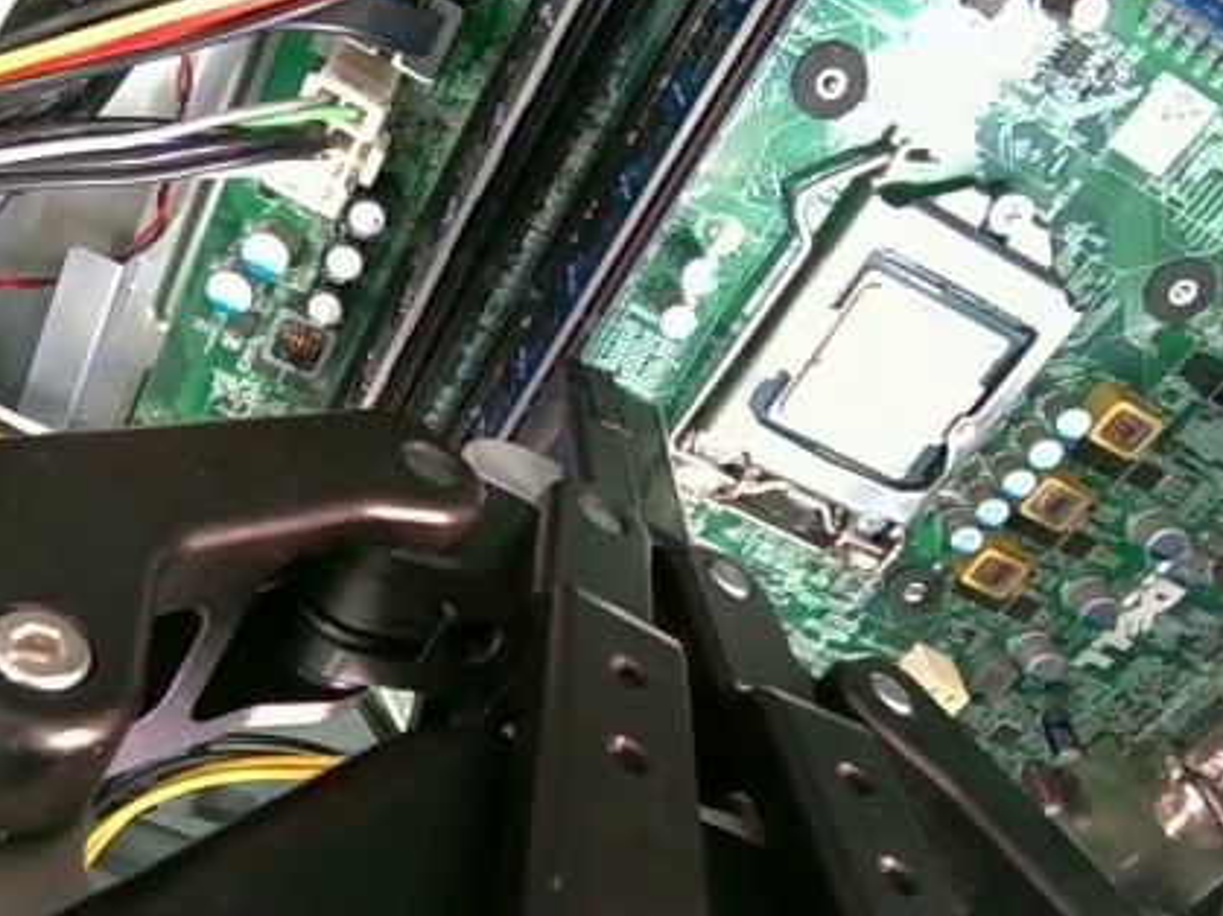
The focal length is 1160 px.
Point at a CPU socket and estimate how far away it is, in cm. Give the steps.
Location: (900, 334)
Opposite edges: (794, 532), (972, 197)
Size in pixels = √((972 - 794)² + (532 - 197)²) = 379 px
Actual size ≈ 7.0 cm
Depth = focal length · actual size / size in pixels = 1160 · 7.0 / 379 = 21.4 cm
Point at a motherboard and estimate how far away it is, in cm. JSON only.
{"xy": [990, 199], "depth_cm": 19.1}
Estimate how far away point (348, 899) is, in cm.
7.1
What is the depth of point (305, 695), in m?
0.112
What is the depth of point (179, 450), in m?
0.099
